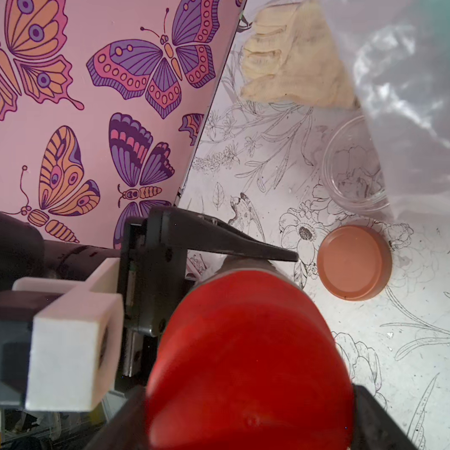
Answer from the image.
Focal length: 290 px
In reality, the brown lid at (354, 260) is 3.2 inches wide.
